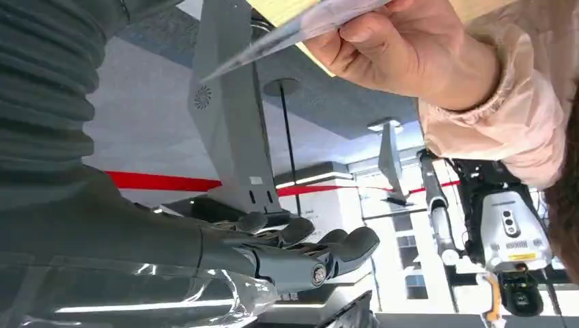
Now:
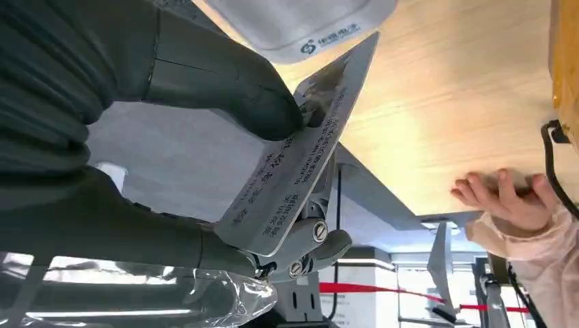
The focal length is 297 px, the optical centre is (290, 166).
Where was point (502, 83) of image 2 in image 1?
out of view
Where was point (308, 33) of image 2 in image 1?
out of view
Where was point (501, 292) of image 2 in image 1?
[433, 162]
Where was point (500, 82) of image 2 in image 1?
out of view
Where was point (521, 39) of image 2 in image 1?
out of view
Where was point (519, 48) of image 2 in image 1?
out of view
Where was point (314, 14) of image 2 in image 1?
out of view
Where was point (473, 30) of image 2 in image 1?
out of view
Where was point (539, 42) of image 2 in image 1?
out of view
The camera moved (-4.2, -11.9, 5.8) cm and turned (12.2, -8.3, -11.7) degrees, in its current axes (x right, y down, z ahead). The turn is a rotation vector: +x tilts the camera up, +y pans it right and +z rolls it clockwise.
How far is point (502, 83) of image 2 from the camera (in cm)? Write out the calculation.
Same point in image 1: out of view, so can't triangulate
Depth ≈ 23.2 cm
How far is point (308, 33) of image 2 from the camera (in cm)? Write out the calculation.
Same point in image 1: out of view, so can't triangulate
Depth ≈ 16.1 cm
